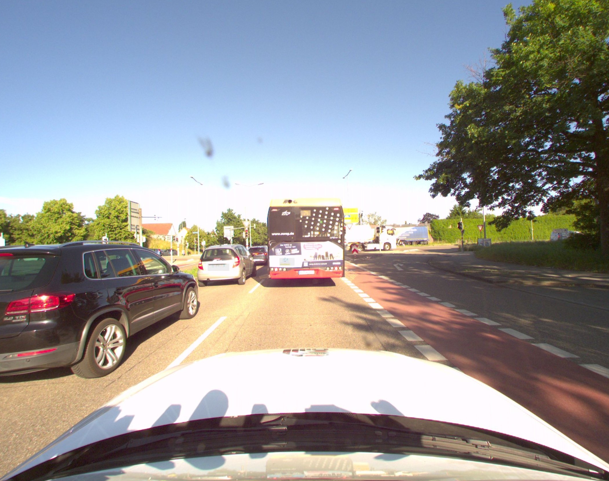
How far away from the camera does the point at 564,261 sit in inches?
486

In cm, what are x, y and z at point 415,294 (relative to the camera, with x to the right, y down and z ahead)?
(317, 152, 799)

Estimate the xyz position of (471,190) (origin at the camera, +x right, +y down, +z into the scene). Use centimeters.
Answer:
(859, -251, 1447)

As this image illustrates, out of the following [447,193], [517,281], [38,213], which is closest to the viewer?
[517,281]

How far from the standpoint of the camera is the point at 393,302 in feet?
23.2

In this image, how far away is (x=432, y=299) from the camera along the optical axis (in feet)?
24.4

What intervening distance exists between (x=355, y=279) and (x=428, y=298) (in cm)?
409

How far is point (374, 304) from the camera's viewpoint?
6.90 meters

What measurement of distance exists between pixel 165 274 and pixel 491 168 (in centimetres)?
1561

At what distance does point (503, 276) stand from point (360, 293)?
246 inches

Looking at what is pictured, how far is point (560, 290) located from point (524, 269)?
4547mm

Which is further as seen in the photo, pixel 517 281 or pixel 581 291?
pixel 517 281

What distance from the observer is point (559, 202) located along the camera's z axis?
16.5 meters

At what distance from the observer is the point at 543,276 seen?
10.0 m

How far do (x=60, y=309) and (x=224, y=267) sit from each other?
7.39 m

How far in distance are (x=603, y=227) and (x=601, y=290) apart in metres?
5.63

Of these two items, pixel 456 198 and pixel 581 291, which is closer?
pixel 581 291

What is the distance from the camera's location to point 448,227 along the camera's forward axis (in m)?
64.5

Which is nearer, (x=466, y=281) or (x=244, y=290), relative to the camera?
(x=244, y=290)

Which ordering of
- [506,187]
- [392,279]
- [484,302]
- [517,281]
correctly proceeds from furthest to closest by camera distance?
[506,187], [392,279], [517,281], [484,302]

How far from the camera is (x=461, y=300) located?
7.20 m

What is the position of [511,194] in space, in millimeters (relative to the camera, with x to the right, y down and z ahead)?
(11211, -2467, 15271)

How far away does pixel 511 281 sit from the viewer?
971cm
